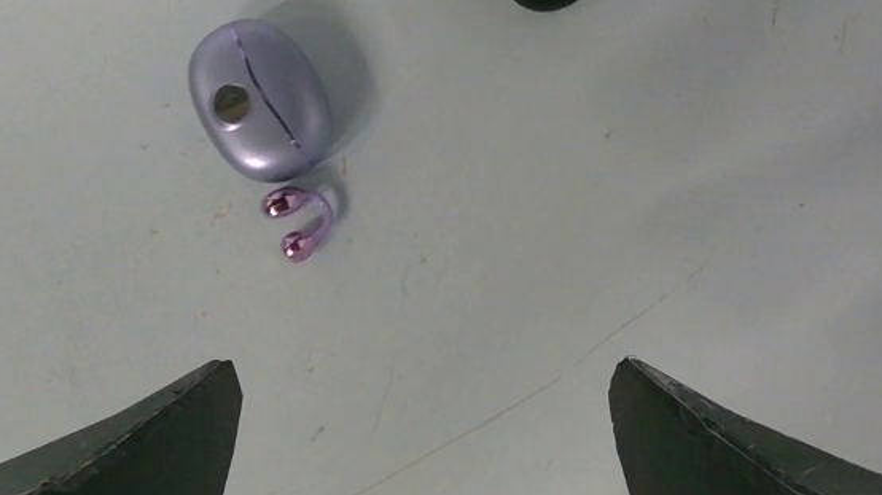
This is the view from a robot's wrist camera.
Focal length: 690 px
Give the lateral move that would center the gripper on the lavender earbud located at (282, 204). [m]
0.057 to the left
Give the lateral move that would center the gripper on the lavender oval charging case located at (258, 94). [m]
0.063 to the left
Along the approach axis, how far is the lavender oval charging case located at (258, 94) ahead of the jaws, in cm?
14.0
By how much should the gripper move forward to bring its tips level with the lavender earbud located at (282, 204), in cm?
11.8
